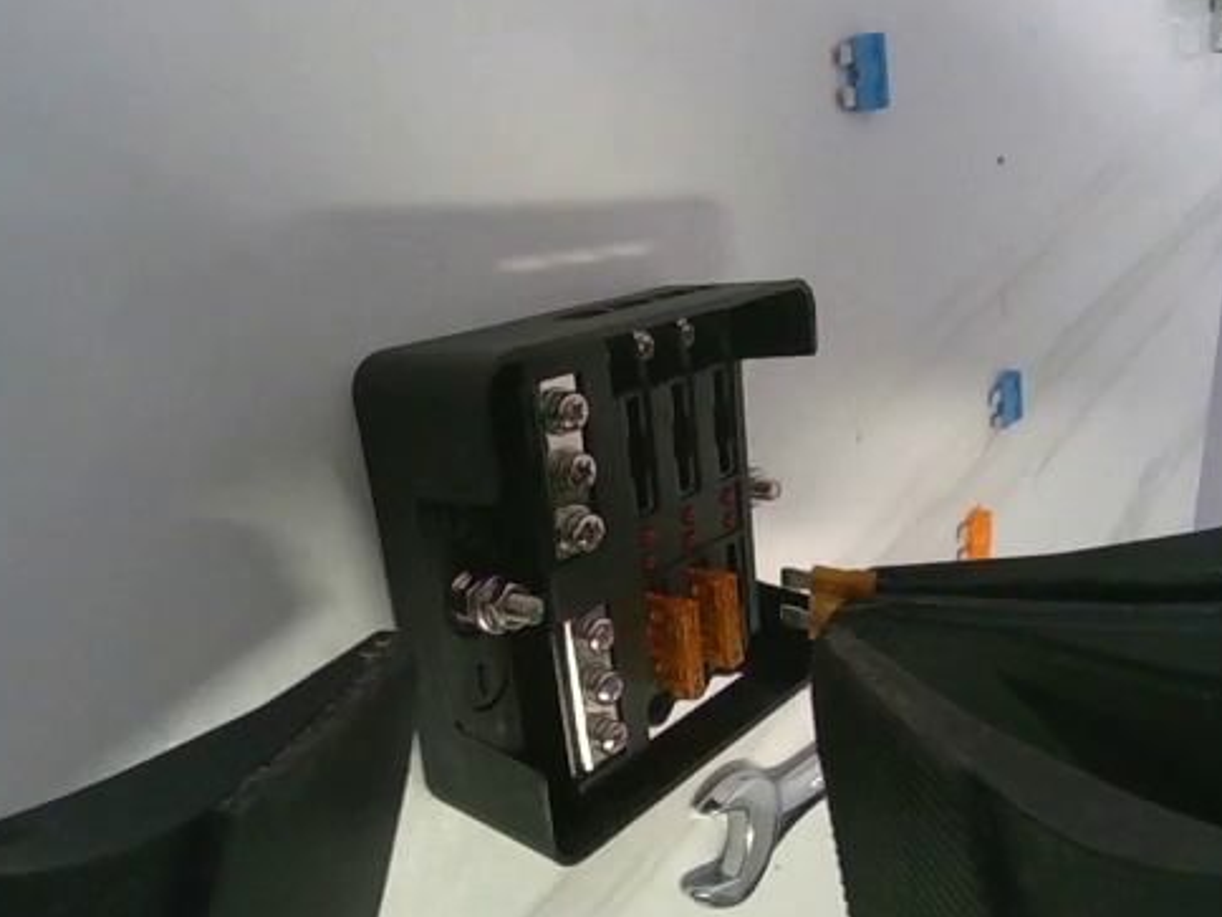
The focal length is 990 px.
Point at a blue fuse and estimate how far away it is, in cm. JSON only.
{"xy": [862, 56], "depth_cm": 25.0}
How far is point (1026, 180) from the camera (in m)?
0.349
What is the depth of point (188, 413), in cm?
14.0
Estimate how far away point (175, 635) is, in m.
0.143
